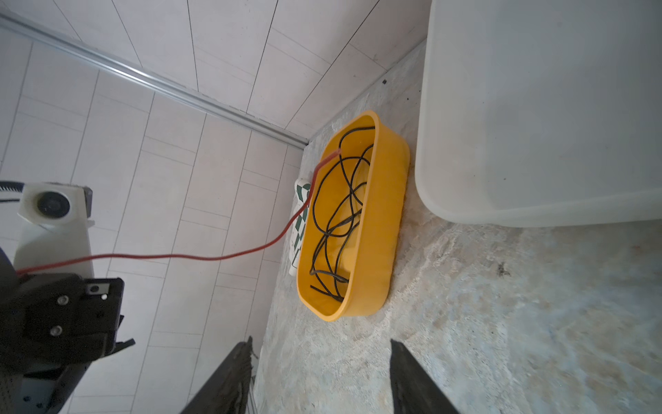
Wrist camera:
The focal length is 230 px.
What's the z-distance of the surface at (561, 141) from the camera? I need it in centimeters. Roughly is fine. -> 16 centimeters
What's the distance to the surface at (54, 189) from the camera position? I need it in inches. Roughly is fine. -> 8 inches
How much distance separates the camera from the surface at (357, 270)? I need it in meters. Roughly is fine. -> 0.24 meters
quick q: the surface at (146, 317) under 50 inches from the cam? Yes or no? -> Yes
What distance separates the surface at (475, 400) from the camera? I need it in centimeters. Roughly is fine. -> 17 centimeters
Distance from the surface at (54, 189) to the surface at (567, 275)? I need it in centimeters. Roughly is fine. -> 38 centimeters
